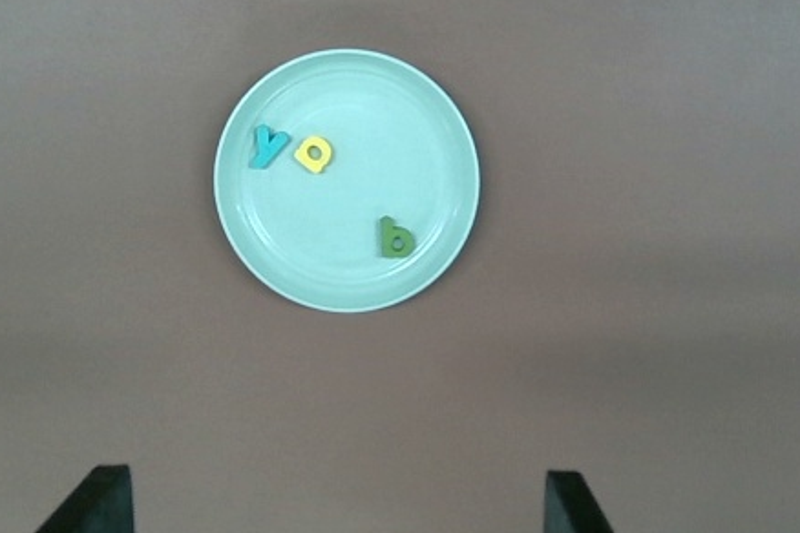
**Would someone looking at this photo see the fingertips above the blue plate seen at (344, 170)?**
No.

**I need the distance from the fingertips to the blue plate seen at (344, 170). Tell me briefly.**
It's 399mm.

